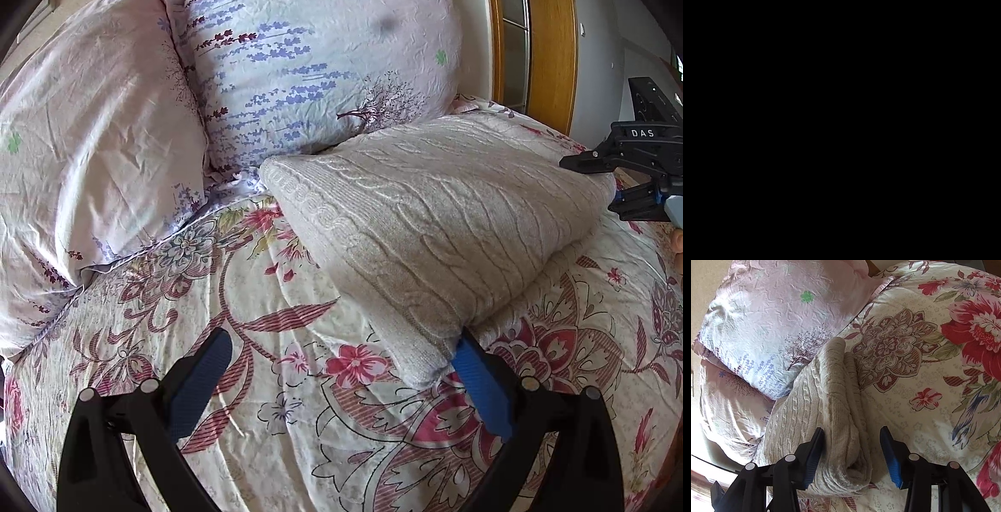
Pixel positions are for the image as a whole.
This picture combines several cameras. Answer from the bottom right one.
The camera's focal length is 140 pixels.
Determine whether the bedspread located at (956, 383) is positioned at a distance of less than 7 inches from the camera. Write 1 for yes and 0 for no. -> 1
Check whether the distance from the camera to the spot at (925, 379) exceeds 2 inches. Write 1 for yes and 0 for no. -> 1
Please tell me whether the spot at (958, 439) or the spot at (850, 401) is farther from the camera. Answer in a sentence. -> Of the spot at (958, 439) and the spot at (850, 401), the camera is farther from the spot at (850, 401).
